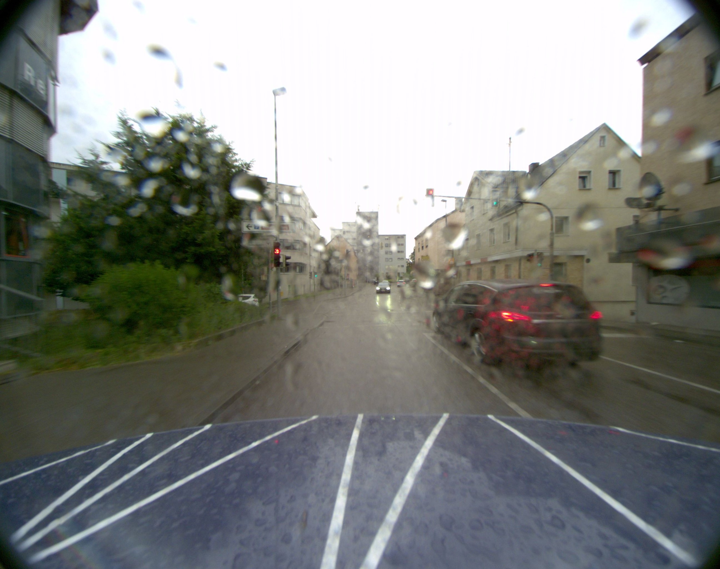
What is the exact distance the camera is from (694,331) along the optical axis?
7.80 m

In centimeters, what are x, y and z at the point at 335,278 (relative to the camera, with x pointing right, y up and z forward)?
(-455, 155, 4537)

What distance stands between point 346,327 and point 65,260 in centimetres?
2616

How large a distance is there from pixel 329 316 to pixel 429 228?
27444mm

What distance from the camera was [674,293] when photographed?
8349mm

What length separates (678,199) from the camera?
8.24m

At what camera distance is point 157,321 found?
5724 millimetres

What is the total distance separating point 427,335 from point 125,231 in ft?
37.7

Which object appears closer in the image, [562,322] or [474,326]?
[562,322]

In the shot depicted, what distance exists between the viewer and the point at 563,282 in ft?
52.7

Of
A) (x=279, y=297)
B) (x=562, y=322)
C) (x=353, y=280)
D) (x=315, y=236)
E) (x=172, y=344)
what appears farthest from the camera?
(x=353, y=280)

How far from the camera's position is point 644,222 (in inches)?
362

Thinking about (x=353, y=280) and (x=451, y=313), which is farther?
(x=353, y=280)

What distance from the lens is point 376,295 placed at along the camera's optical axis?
30625 mm

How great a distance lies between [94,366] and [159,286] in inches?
75.2

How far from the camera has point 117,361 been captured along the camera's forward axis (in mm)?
4953

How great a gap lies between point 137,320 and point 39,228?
7.55m

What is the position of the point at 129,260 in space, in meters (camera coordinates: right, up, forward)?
(-9.79, 1.13, 10.68)

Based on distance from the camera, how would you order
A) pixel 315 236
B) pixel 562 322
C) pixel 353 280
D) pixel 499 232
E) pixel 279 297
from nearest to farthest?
1. pixel 562 322
2. pixel 499 232
3. pixel 279 297
4. pixel 315 236
5. pixel 353 280

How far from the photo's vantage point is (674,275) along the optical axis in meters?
8.95

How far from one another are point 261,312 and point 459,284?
21.3 m

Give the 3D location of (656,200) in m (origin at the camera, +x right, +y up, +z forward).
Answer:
(9.68, 2.84, 8.30)
